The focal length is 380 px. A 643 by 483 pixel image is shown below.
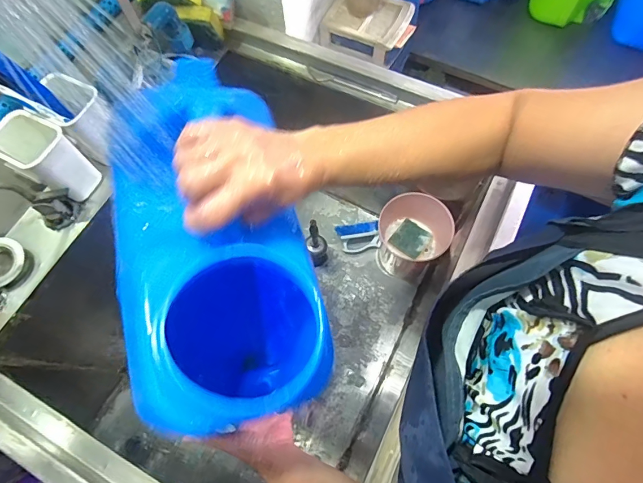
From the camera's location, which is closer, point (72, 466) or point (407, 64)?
point (72, 466)

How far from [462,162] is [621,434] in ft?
0.752

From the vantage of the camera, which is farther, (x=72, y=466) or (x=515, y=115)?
(x=72, y=466)

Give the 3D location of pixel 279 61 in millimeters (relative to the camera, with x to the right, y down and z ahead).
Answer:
(-75, -321, 686)

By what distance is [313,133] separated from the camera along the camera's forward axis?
33.0 cm

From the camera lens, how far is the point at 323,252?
89.6 centimetres

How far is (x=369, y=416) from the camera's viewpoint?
0.825 m

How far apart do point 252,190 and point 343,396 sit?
2.264 ft

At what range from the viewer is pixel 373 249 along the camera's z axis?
0.970 metres

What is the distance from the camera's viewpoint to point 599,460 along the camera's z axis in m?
0.179

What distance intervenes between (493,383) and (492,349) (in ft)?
0.075

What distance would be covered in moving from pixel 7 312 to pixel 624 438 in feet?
2.239

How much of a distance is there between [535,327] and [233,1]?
697 millimetres

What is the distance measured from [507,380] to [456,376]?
0.034 meters

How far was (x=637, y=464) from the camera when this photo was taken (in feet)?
0.544

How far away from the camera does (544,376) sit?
8.58 inches

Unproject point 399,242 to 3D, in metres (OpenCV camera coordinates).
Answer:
(0.176, 0.003, 0.866)

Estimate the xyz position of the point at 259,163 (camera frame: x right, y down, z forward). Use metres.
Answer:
(-0.044, -0.056, 0.276)

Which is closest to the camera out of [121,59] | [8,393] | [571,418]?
[571,418]

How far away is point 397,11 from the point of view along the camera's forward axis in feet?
2.714

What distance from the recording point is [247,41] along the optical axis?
0.699 meters

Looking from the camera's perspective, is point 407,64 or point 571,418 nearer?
point 571,418

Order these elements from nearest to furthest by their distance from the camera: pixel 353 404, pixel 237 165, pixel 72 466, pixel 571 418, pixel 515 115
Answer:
pixel 571 418 → pixel 237 165 → pixel 515 115 → pixel 72 466 → pixel 353 404
